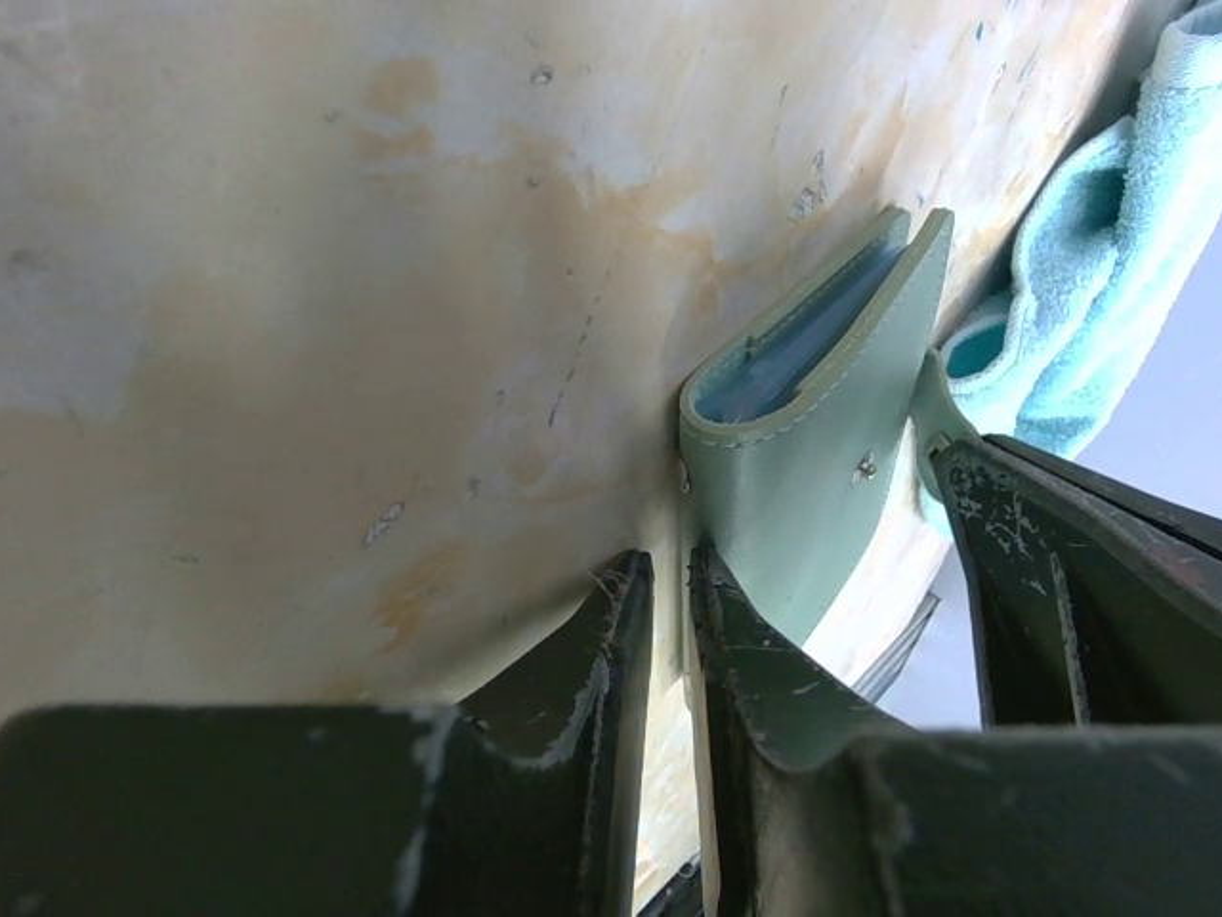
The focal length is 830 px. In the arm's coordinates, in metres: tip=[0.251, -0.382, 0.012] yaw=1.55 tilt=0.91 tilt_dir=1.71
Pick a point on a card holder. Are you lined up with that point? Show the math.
Card holder: pixel (793, 405)
Going straight down, the gripper lands at: (641, 552)
Offset right in the image ≈ 0.016 m
Offset up in the image ≈ 0.034 m
Image right, in the arm's axes = (cos(yaw), sin(yaw)) = (cos(1.55), sin(1.55)) = (0.021, 1.000)
Image up, in the arm's axes = (-sin(yaw), cos(yaw)) = (-1.000, 0.021)
Move = offset right × image right + offset up × image up = 0.016 × (0.021, 1.000) + 0.034 × (-1.000, 0.021) = (-0.034, 0.017) m
Goal = tip + move = (0.251, -0.382) + (-0.034, 0.017) = (0.217, -0.365) m
Distance to move = √((-0.034)² + 0.017²) = 0.038 m
Lined up (within 0.02 m)? 0.038 ≥ 0.02, so no
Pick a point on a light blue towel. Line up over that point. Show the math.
Light blue towel: pixel (1045, 352)
Going straight down, the gripper lands at: (641, 552)
Offset right in the image ≈ 0.177 m
Offset up in the image ≈ -0.041 m (measured parallel to the ground, though from here the point appears above the landing spot)
Image right, in the arm's axes = (cos(yaw), sin(yaw)) = (cos(1.55), sin(1.55)) = (0.021, 1.000)
Image up, in the arm's axes = (-sin(yaw), cos(yaw)) = (-1.000, 0.021)
Move = offset right × image right + offset up × image up = 0.177 × (0.021, 1.000) + (-0.041) × (-1.000, 0.021) = (0.045, 0.176) m
Goal = tip + move = (0.251, -0.382) + (0.045, 0.176) = (0.296, -0.206) m
Distance to move = √(0.045² + 0.176²) = 0.182 m
Lined up to begin with (within 0.02 m)? 0.182 ≥ 0.02, so no
